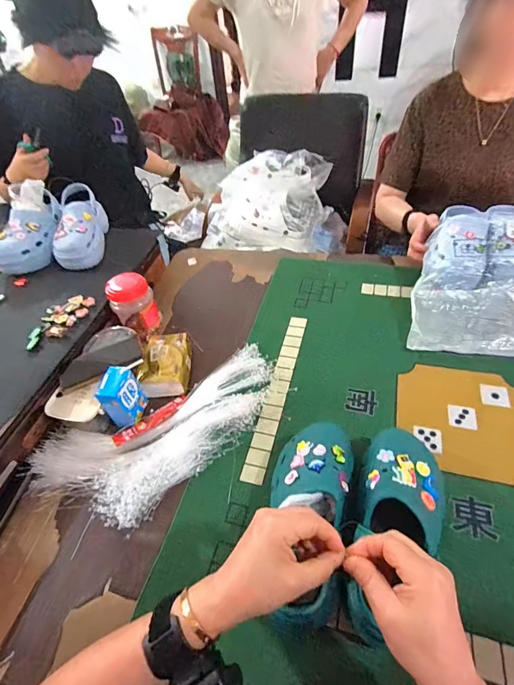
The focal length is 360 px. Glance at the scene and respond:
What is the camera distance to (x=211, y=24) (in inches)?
57.67

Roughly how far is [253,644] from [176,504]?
0.215 meters

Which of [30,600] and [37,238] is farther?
[37,238]

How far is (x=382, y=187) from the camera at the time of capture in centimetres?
108.3

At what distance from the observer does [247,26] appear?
137.9 cm

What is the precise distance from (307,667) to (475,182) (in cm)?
109.4

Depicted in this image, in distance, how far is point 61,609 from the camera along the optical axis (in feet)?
1.633

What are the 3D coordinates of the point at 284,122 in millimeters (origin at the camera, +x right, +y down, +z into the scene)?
(103, -832, 1350)

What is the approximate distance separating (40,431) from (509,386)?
868 millimetres

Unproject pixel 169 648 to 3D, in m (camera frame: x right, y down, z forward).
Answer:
(-0.074, 0.259, 0.302)

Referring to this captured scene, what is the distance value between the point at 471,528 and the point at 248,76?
5.594 feet

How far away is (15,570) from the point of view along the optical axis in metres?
0.542

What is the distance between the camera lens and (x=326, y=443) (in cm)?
52.3

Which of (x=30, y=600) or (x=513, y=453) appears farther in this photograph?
(x=513, y=453)

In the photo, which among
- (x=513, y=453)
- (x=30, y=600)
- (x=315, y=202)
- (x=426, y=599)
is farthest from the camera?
(x=315, y=202)

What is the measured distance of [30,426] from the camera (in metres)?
0.644

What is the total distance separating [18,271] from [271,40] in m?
1.278

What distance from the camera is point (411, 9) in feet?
5.850

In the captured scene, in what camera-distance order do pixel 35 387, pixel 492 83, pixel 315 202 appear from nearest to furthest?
pixel 35 387 < pixel 492 83 < pixel 315 202

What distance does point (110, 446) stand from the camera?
2.101 ft

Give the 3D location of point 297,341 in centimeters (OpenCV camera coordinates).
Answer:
(8.9, -0.2, 79.3)

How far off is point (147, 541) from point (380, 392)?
0.472m

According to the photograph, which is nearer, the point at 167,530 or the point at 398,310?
the point at 167,530
